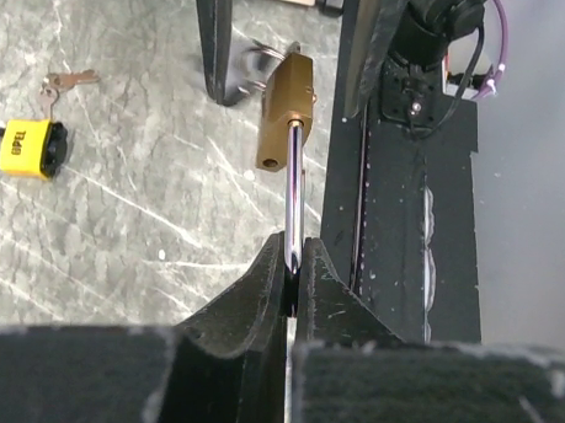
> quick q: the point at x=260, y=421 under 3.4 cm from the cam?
No.
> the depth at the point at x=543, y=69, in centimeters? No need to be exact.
I'd say 56 cm.
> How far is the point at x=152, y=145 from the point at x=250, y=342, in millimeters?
Estimated: 402 mm.
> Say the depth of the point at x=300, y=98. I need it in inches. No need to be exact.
Roughly 5 in.
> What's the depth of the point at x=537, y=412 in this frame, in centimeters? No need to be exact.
It's 3 cm away.
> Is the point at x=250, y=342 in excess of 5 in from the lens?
No.
